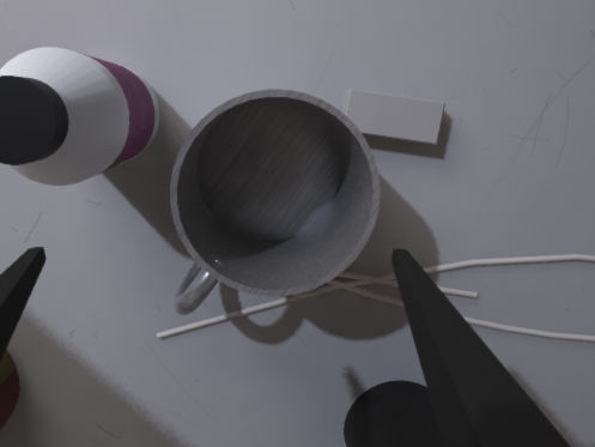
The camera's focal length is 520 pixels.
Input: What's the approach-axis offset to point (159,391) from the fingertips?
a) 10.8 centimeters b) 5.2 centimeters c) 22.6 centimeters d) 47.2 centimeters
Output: a
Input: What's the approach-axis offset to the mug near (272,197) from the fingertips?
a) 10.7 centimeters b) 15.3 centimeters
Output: b
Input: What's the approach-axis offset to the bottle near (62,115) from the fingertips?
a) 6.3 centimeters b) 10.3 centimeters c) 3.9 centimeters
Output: a
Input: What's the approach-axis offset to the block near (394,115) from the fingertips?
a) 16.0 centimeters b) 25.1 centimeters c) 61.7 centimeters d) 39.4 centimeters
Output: a
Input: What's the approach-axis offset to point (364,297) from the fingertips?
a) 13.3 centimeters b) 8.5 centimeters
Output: a
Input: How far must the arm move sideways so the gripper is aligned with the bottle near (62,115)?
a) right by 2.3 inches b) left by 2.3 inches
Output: b
